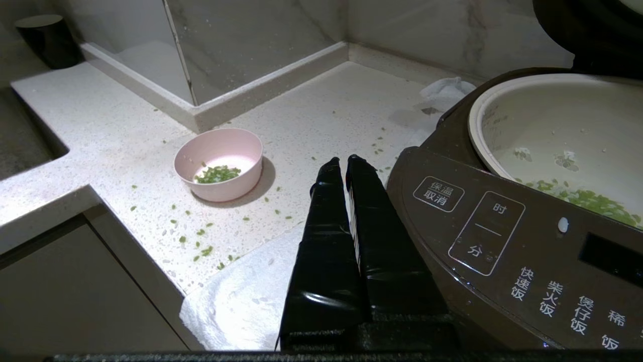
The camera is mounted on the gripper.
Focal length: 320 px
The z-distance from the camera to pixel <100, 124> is 0.569 metres.
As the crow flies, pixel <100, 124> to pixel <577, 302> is 0.681 metres.
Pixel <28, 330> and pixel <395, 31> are 0.835 metres apart.
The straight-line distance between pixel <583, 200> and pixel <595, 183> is 0.033 metres.
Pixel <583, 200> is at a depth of 0.323 metres.
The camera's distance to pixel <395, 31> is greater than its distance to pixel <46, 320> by 0.143 metres.
